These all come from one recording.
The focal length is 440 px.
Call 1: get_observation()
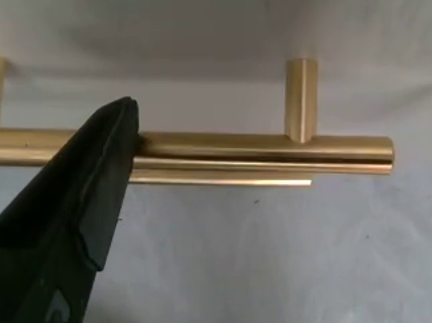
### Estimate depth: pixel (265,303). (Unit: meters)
0.532 m

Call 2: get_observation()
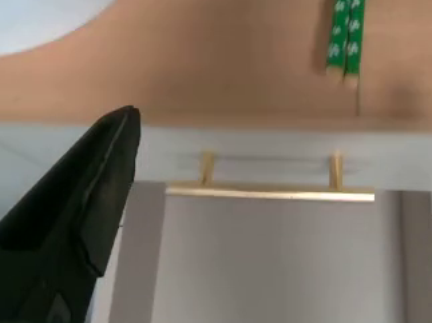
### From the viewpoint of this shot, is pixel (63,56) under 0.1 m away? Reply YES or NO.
NO

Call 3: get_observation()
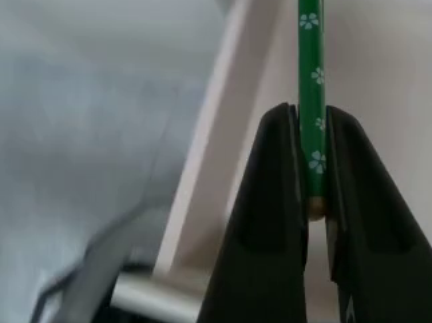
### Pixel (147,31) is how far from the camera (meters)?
0.733 m

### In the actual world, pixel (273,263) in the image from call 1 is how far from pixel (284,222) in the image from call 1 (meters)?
0.051 m

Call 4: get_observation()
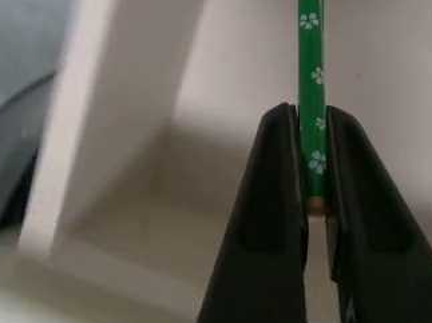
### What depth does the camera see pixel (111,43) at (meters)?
0.249 m

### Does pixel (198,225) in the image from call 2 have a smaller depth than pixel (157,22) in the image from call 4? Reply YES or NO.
NO

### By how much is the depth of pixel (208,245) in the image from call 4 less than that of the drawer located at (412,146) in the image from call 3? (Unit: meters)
0.235 m

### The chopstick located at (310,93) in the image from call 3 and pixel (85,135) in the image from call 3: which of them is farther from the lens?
pixel (85,135) in the image from call 3

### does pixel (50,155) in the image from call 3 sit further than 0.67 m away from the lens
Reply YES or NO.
YES

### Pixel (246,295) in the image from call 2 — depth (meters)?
0.570 m

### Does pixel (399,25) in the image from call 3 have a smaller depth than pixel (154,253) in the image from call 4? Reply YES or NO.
NO

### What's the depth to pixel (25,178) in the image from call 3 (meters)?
1.178 m

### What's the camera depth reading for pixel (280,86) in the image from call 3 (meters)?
0.621 m

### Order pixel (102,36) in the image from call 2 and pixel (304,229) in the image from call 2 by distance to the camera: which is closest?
pixel (102,36) in the image from call 2

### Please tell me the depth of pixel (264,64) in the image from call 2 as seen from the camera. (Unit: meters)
0.210 m

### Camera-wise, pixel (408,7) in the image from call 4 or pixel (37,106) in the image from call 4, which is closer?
pixel (408,7) in the image from call 4

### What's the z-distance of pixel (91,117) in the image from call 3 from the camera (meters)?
1.149 m

